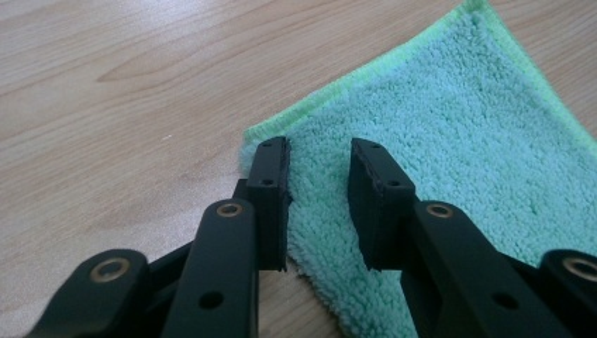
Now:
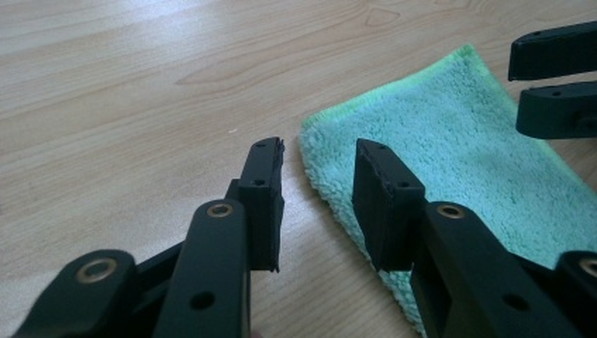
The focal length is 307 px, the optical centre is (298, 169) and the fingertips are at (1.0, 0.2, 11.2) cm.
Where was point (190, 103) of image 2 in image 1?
[115, 105]
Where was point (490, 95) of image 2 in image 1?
[507, 65]
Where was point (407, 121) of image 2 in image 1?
[383, 116]
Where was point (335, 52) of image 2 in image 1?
[303, 24]
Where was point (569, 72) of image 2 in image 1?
out of view
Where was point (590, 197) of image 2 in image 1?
out of view
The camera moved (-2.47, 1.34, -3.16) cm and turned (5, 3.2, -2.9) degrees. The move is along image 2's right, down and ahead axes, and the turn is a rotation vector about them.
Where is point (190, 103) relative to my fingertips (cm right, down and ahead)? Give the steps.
In image 1: (115, 105)
Lens distortion: small
Without the rotation = (115, 105) rotated by (-5, -3.2, 2.9) degrees = (97, 121)
Shift in x = 97 - 190 = -93 px
Pixels from centre = 97 - 298 = -201 px
Depth = (focal length × move right - pixels from centre × move ahead) / shift = (307 × (-2.47) - (-201) × (-3.16)) / (-93) = (-758.29 - 635.16) / (-93) = -1393.45 / (-93) = 15.0 cm
Right of the camera = (x - centre x) × depth / focal length = (190 - 298) × 15.0 / 307 = -5.3 cm
Down from the camera = (y - centre y) × depth / focal length = (103 - 169) × 15.0 / 307 = -3.2 cm
From the fingertips = (right, down, depth) - fingertips = (-5.3, -3.2, 15.0) - (1.0, 0.2, 11.2) = (-6.3, -3.4, 3.8) cm
Would closing now pinch that exact spot? no
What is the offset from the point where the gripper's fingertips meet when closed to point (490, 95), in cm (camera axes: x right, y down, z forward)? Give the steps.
In image 1: (507, 65)
Lens distortion: small
Without the rotation = (507, 65) rotated by (-5, -3.2, 2.9) degrees = (482, 107)
Shift in y = 107 - 95 = 12 px
Pixels from centre = 107 - 169 = -62 px
Depth = (focal length × move down - pixels from centre × move ahead) / shift = (307 × 1.34 - (-62) × (-3.16)) / 12 = (411.38 - 195.92) / 12 = 215.46 / 12 = 18.0 cm
Right of the camera = (x - centre x) × depth / focal length = (490 - 298) × 18.0 / 307 = 11.3 cm
Down from the camera = (y - centre y) × depth / focal length = (95 - 169) × 18.0 / 307 = -4.3 cm
From the fingertips = (right, down, depth) - fingertips = (11.3, -4.3, 18.0) - (1.0, 0.2, 11.2) = (10.3, -4.5, 6.8) cm
Would closing now pinch that exact spot? no
